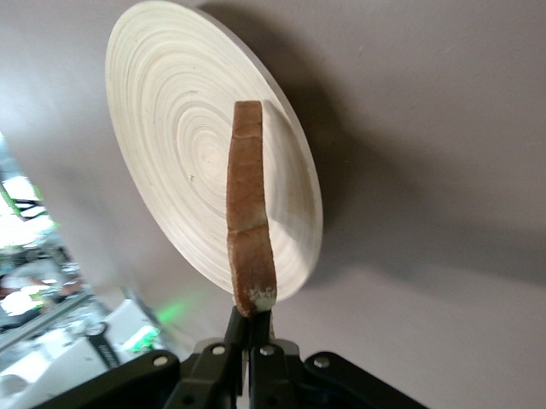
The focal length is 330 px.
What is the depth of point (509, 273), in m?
0.205
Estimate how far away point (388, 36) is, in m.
0.189
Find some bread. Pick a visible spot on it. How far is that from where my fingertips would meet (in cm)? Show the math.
Where the fingertips would meet: at (253, 326), depth ≈ 16.4 cm
Bread: at (249, 244), depth ≈ 14.4 cm
Forward = object depth − fingertip depth = 14.4 − 16.4 = -2.0 cm
Right of the fingertips ≈ 0.0 cm
Down from the fingertips ≈ -4.3 cm
Total distance = √(forward² + right² + down²) = √((-2.0)² + 0.0² + (-4.3)²) = 4.7 cm
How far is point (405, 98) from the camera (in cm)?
19.9
